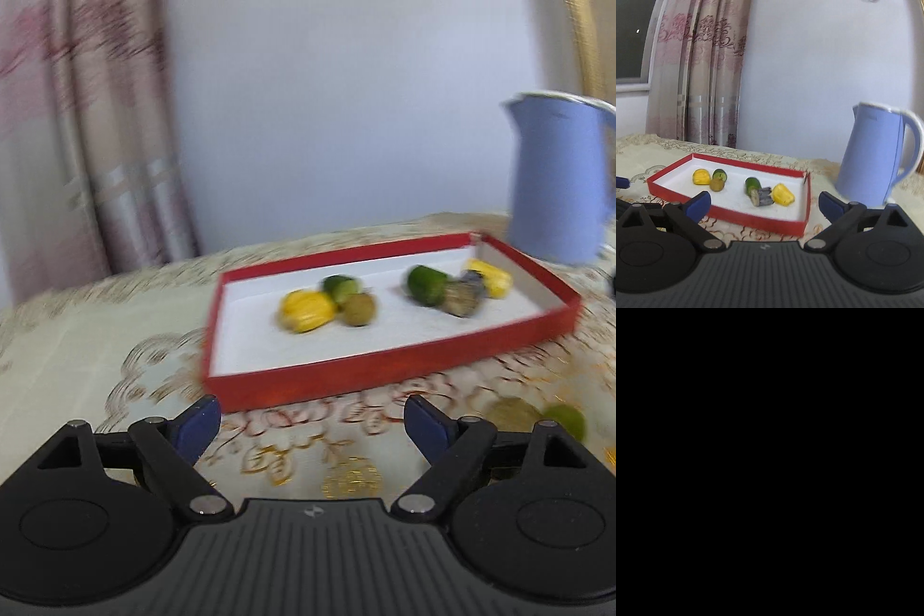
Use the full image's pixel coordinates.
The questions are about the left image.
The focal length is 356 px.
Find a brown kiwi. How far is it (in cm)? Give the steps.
Pixel: (359, 308)
Edge pixels: (342, 309), (376, 309)
Apparent span = 376 − 342 = 34 px
Actual span ≈ 2.9 cm
Depth = focal length × actual span / apparent span = 356 × 2.9 / 34 = 30.4 cm
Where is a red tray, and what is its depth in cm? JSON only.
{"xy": [364, 374], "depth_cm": 23.2}
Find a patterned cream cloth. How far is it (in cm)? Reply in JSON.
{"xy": [79, 360], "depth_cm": 31.3}
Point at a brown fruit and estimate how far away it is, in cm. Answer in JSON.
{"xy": [513, 415], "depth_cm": 16.0}
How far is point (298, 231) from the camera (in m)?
1.169
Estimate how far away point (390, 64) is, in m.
0.814
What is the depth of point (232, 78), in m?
0.946
